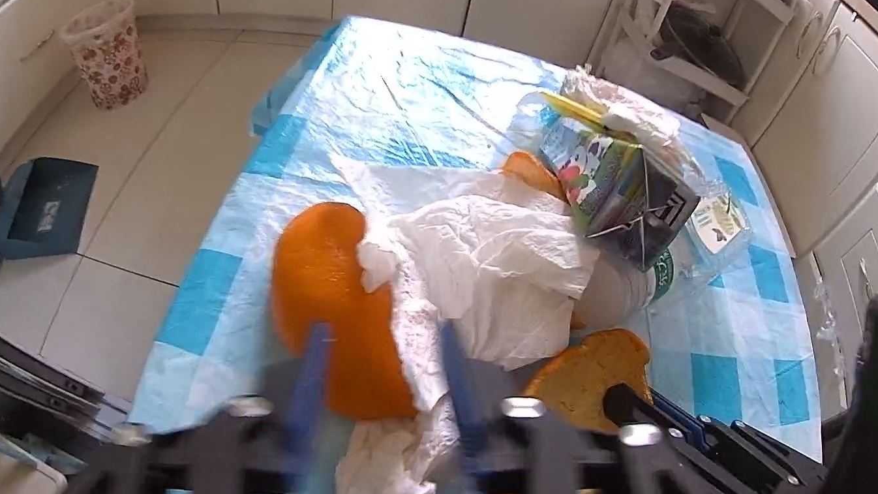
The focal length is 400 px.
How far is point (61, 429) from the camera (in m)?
0.442
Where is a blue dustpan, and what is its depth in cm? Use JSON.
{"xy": [47, 209], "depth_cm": 67.4}
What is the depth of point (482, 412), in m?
0.077
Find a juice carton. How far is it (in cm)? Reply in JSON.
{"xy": [611, 177], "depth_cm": 14.1}
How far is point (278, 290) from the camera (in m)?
0.159
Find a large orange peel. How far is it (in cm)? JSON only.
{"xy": [327, 275], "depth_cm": 15.0}
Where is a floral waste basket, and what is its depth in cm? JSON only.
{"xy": [105, 56], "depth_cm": 76.1}
